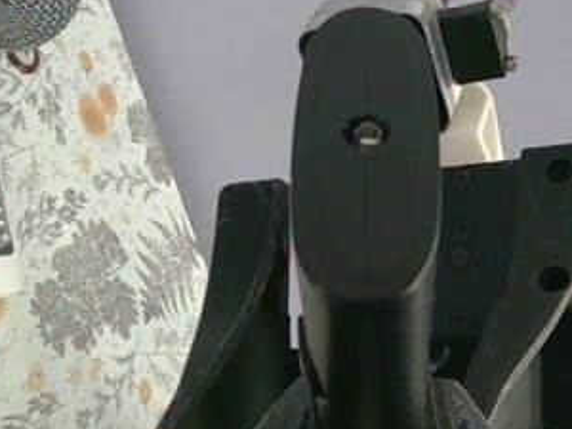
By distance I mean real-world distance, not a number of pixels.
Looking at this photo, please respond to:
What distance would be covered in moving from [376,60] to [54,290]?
60.3 centimetres

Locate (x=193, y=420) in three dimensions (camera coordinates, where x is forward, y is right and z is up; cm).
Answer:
(18.9, -2.1, -4.8)

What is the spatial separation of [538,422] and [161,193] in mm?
687

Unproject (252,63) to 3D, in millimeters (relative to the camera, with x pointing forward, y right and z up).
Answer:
(867, -30, 152)

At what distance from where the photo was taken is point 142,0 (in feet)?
2.903

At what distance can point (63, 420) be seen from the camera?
2.024 ft

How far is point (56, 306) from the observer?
651mm

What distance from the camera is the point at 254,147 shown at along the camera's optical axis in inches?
34.84

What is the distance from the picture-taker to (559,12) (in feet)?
2.525

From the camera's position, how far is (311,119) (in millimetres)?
83

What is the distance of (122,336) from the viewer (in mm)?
721

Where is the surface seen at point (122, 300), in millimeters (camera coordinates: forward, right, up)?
(737, -140, -77)

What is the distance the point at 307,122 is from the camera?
8.3 centimetres

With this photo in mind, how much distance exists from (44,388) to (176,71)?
396mm

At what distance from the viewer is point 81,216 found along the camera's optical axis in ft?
2.342

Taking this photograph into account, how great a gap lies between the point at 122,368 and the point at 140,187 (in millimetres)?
190

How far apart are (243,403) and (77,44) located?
642 millimetres
